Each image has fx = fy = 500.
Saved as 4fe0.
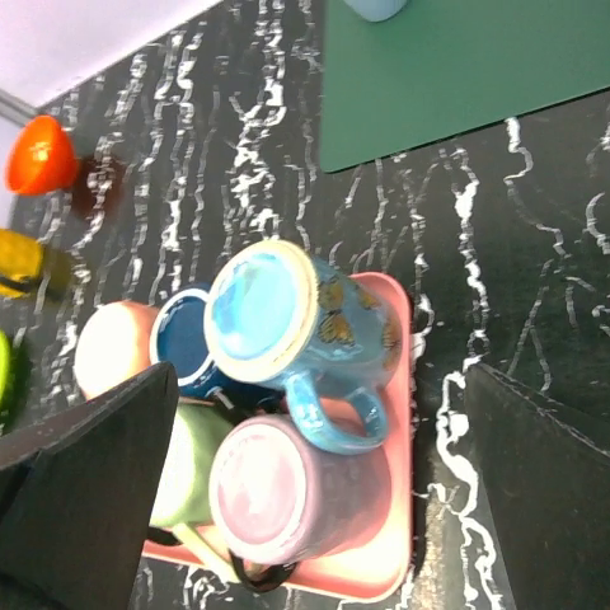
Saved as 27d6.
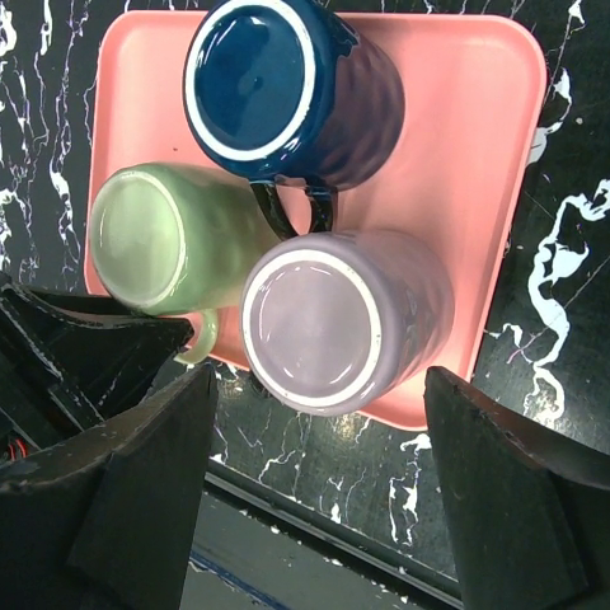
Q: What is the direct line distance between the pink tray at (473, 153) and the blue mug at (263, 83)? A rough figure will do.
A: roughly 0.11 metres
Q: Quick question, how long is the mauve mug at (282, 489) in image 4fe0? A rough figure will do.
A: roughly 0.11 metres
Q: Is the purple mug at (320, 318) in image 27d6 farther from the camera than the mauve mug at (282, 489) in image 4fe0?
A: no
